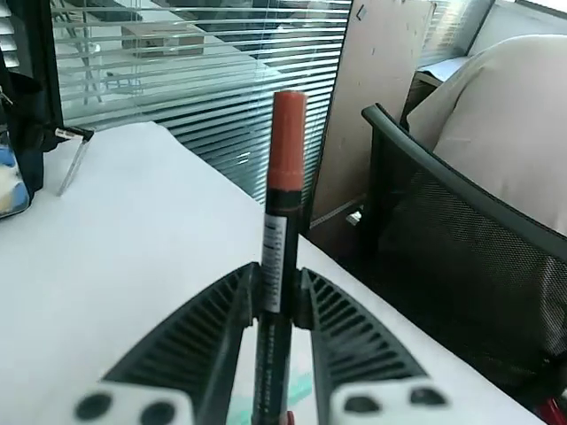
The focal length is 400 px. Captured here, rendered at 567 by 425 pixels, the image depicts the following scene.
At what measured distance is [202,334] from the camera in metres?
0.096

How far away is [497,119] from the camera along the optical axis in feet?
1.845

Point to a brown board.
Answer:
(381, 80)

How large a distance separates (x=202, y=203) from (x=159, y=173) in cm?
9.4

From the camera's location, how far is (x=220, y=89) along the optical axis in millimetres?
920

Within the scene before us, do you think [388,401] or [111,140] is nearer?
[388,401]

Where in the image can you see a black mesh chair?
(461, 257)

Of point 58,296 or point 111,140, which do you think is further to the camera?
point 111,140

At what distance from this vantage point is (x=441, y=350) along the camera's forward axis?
51.1cm

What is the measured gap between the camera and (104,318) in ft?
1.417

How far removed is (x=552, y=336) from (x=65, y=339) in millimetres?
607

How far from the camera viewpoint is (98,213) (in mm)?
544

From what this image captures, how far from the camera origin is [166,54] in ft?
2.568

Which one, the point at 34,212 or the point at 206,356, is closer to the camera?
the point at 206,356

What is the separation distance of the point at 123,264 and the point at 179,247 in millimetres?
72

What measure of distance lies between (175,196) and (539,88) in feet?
1.739

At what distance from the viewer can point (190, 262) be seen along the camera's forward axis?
51.8 cm

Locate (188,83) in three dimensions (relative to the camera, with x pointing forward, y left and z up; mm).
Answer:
(852, 223, 275)

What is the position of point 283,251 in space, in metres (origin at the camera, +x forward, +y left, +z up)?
(0.130, 0.003, -0.012)
